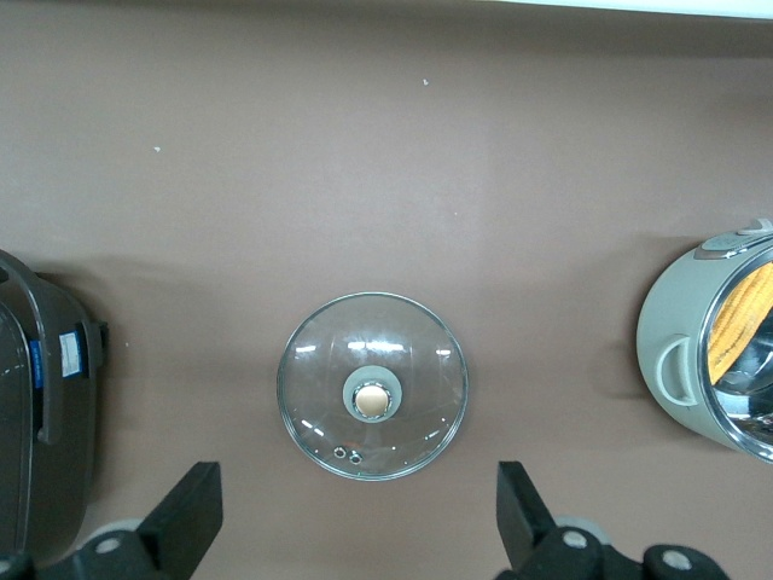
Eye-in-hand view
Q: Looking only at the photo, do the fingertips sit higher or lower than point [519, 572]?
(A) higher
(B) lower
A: A
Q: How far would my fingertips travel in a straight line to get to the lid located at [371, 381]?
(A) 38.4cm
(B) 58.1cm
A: A
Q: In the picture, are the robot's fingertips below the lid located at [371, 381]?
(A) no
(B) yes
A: B
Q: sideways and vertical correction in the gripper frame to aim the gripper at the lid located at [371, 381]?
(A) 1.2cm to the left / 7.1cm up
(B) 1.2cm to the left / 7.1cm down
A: B
